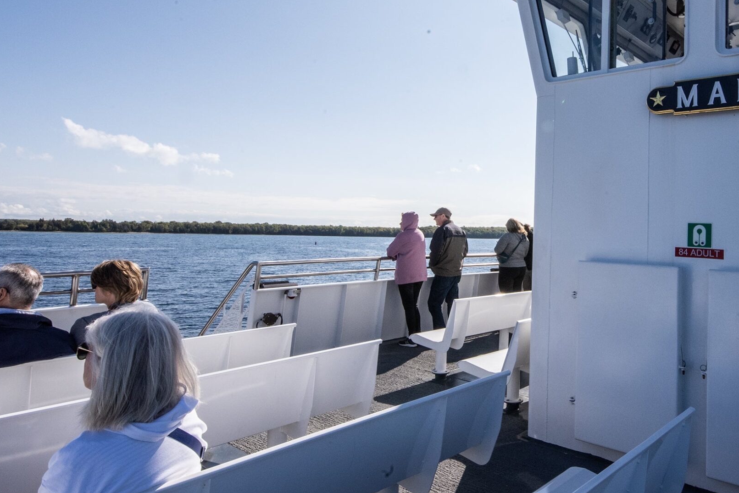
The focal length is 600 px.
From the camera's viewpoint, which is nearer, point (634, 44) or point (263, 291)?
point (634, 44)

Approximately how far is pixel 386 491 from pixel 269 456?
2.90 feet

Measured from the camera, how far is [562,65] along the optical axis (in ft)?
13.4

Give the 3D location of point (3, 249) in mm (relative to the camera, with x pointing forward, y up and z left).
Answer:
(70273, 81, 38244)

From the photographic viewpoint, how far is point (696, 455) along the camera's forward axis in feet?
11.2

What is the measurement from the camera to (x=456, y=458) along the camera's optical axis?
3.81m

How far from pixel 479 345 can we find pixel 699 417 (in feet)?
13.2

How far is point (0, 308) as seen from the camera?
3.37 metres

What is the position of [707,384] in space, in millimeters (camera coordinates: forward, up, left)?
(3318, -797, -1955)

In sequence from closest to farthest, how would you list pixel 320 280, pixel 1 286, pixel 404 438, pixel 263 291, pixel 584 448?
pixel 404 438
pixel 1 286
pixel 584 448
pixel 263 291
pixel 320 280

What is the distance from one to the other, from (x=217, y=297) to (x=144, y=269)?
2024 cm

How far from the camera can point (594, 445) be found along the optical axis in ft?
12.7

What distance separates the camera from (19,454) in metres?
2.61

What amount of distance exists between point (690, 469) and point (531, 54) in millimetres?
2907

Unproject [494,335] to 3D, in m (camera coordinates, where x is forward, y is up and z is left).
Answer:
(8.00, -1.17, -1.70)

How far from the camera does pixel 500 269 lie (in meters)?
8.03

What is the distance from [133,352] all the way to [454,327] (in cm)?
387

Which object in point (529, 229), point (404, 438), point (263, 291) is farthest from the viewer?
point (529, 229)

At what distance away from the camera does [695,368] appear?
3.41 m

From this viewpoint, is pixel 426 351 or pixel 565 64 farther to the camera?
pixel 426 351

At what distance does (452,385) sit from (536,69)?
2873 millimetres

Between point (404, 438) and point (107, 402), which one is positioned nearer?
point (107, 402)

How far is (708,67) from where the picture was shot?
332 centimetres
